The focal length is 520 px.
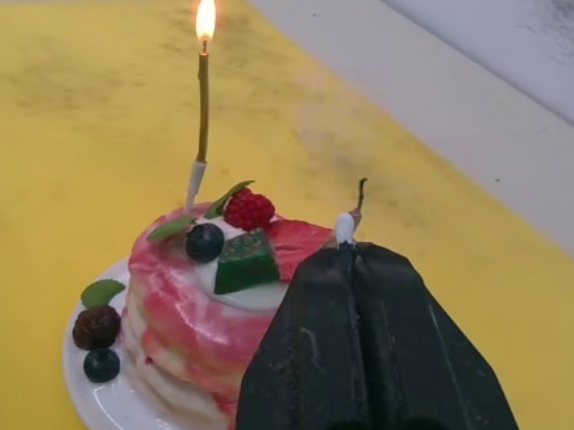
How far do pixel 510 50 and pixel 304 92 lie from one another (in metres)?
0.350

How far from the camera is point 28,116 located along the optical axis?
34.2cm

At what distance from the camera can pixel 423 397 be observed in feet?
0.198

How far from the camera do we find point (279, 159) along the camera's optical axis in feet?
1.232

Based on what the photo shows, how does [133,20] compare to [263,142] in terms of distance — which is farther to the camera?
[133,20]

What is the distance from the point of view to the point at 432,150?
441mm

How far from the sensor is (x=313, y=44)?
58.2 centimetres

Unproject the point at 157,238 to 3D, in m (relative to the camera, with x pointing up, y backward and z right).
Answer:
(-0.009, -0.196, -0.049)

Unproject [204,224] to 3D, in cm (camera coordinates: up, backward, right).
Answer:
(-0.3, -18.9, -3.0)

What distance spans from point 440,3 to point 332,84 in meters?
0.332

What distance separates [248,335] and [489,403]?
12.3cm

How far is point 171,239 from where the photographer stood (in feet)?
0.651

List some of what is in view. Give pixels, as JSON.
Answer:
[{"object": "lit candle", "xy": [203, 109]}]

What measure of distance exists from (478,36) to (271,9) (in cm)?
28.3

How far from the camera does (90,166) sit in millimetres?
320

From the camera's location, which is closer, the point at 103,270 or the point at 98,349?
the point at 98,349

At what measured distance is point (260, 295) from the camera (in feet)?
0.593

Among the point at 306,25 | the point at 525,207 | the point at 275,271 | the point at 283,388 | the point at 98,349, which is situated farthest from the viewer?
the point at 306,25
